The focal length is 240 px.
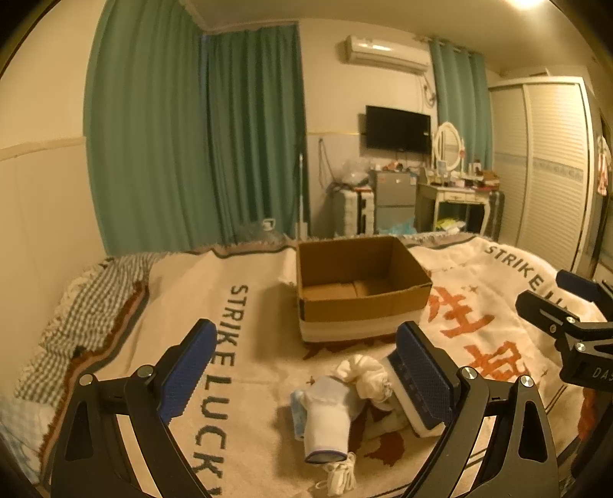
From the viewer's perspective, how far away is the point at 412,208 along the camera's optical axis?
75.03 inches

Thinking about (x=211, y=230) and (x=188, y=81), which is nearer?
(x=188, y=81)

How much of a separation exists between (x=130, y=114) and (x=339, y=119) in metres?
1.77

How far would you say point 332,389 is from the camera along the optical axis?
0.25 metres

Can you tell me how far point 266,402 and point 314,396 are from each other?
0.09m

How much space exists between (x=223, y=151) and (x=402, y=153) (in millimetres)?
1729

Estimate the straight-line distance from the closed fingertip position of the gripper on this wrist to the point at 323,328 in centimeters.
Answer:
23.2

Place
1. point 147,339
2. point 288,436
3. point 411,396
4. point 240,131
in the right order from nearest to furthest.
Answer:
point 411,396, point 288,436, point 147,339, point 240,131

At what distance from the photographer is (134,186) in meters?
0.89

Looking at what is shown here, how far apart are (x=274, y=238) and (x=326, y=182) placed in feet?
2.69

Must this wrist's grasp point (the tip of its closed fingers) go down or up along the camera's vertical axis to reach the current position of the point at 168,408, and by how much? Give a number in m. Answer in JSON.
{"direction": "down", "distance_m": 0.018}

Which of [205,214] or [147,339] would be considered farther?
[205,214]

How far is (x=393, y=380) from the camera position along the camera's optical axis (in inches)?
9.02

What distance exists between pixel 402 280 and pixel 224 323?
0.36 meters

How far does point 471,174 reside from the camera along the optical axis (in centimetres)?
196.8

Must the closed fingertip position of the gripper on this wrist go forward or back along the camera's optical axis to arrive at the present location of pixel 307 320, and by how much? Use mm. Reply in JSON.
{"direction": "forward", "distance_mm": 210}

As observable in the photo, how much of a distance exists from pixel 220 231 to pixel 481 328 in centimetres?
232.1

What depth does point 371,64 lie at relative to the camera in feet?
5.48

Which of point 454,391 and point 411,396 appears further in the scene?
point 411,396

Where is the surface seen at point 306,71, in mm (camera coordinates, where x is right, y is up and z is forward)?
(22, 1764, 1734)

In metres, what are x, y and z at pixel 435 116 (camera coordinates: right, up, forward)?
(1.386, 1.496, 1.895)

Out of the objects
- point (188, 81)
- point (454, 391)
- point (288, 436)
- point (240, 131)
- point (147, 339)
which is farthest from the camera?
point (240, 131)

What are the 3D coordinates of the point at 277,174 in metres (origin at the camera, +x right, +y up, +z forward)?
(-0.258, 0.805, 2.171)

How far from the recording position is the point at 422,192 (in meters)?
2.06

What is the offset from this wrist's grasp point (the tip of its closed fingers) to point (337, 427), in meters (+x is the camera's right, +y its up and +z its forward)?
(0.037, -0.150, 0.076)

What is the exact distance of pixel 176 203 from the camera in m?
1.33

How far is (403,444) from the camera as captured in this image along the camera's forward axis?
0.648ft
